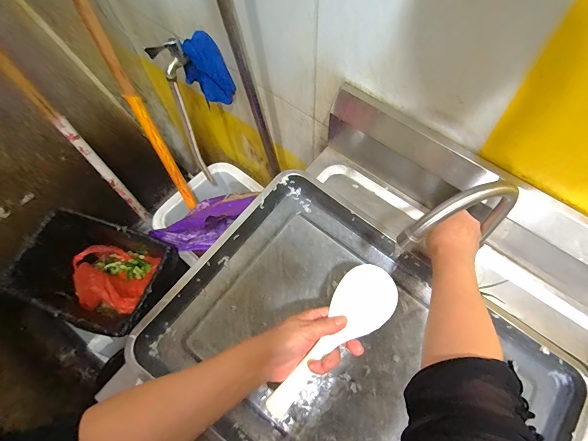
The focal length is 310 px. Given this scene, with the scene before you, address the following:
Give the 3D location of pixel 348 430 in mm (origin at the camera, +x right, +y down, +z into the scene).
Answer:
(82, 311, 445)

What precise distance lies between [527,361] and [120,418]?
1.875 feet

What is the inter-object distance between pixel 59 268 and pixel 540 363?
129.3 cm

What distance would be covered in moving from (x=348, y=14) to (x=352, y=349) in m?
0.459

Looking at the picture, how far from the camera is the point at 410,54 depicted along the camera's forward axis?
1.389 ft

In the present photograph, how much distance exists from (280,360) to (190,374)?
0.322ft

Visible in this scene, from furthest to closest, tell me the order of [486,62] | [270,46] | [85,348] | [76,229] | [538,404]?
[85,348] → [76,229] → [270,46] → [538,404] → [486,62]

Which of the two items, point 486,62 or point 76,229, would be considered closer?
point 486,62

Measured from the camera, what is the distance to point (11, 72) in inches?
36.84

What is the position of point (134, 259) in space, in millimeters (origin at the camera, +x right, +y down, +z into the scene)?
(-553, 139, 1142)

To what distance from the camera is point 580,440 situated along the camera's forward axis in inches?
15.79

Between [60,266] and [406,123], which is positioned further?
[60,266]

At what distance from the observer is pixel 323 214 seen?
57.0 centimetres

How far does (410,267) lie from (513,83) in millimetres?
305

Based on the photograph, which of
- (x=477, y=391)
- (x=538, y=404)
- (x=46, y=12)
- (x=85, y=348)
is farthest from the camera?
(x=85, y=348)

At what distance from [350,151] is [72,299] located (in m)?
0.951

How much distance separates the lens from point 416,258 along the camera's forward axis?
50.5 cm

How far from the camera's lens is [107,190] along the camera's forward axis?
3.994ft

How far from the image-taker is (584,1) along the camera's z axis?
27.3 cm

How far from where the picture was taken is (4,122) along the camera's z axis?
95.7cm

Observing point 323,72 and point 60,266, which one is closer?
point 323,72

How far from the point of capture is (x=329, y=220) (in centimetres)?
56.8

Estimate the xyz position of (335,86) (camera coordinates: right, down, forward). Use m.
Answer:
(0.076, -0.232, 0.556)
